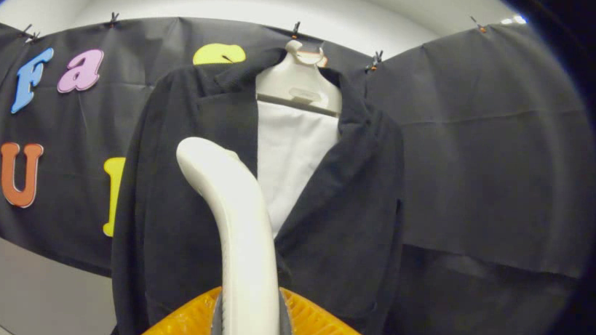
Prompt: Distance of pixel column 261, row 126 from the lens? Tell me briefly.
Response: Looks like 28.1 cm.

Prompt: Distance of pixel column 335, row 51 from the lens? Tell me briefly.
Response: Looks like 93.4 cm.

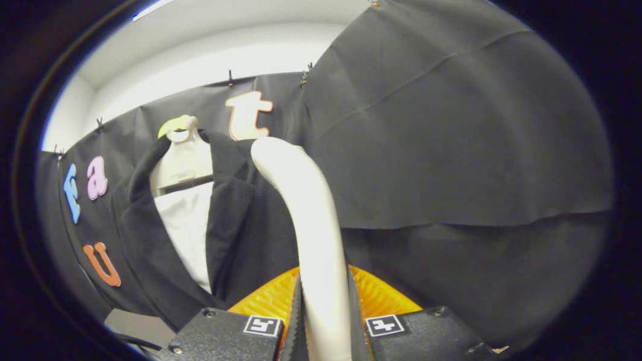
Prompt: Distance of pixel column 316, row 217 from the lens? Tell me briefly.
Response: Looks like 12.0 cm.

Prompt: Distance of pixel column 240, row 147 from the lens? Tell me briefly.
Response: Looks like 31.4 cm.

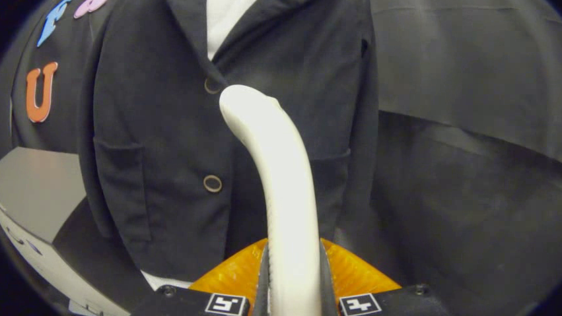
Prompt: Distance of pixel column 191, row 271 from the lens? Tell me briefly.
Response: Looks like 25.1 cm.

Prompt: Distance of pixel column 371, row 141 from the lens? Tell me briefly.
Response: Looks like 34.1 cm.

